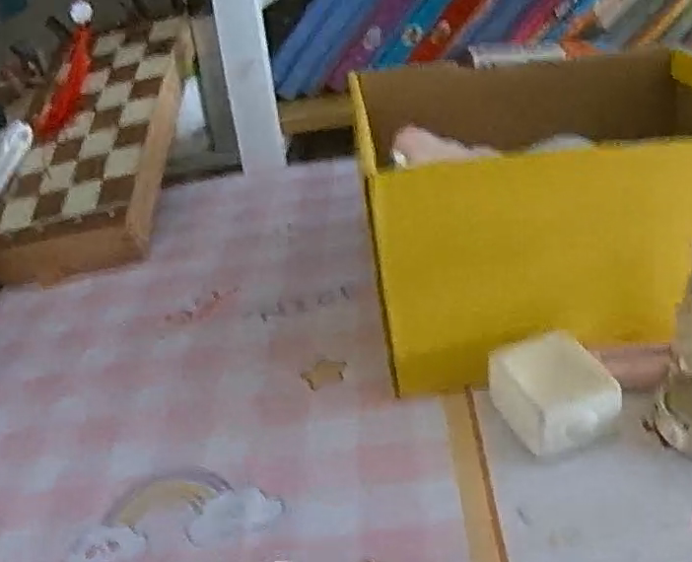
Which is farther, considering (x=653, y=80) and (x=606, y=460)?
(x=653, y=80)

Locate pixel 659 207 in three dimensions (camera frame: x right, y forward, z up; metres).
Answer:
(0.138, 0.307, 0.036)

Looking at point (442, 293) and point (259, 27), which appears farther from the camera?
point (259, 27)

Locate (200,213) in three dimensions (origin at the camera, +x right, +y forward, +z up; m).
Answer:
(-0.125, 0.619, 0.059)

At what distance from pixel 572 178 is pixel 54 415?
0.999ft

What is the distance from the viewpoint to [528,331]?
1.106 ft

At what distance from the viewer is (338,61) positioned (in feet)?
2.388

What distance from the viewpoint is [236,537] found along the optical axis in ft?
0.962

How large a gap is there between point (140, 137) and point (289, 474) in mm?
360

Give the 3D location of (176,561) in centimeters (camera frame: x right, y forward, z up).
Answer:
(-7.5, 28.8, -11.3)

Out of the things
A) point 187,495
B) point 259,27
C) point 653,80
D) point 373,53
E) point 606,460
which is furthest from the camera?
point 373,53

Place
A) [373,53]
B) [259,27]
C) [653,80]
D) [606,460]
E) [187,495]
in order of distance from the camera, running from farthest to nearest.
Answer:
1. [373,53]
2. [259,27]
3. [653,80]
4. [187,495]
5. [606,460]

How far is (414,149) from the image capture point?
0.442 m

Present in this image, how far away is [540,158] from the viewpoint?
296mm

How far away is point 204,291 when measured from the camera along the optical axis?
49.2cm

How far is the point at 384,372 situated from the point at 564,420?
112mm

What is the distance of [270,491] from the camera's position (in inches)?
12.41

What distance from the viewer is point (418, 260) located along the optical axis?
317mm

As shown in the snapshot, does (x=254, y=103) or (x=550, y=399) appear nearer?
(x=550, y=399)

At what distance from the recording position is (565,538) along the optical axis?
0.261 m

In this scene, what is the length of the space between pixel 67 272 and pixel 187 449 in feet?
0.898

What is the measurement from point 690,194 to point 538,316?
0.091m

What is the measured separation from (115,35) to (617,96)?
1.584 feet
